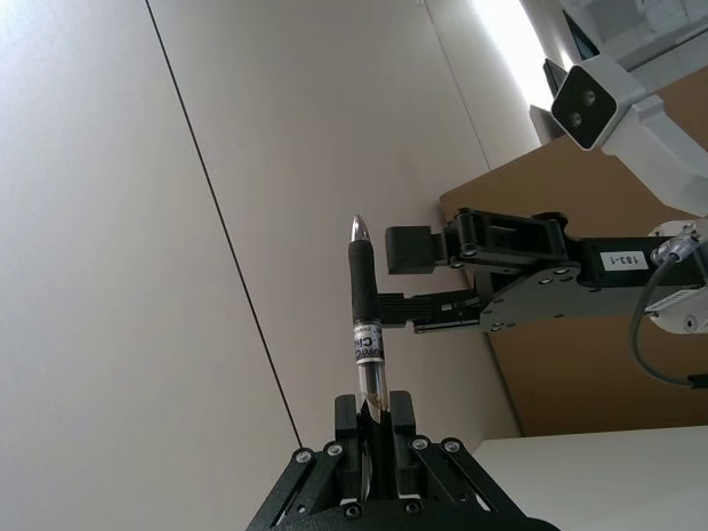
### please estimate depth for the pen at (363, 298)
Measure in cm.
roughly 19 cm

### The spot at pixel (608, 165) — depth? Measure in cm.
roughly 82 cm

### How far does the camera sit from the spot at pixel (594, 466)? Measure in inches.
roughly 28 in

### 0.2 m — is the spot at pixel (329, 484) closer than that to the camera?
yes

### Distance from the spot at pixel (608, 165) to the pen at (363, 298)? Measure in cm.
roughly 81 cm

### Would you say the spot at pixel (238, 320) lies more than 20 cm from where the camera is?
yes

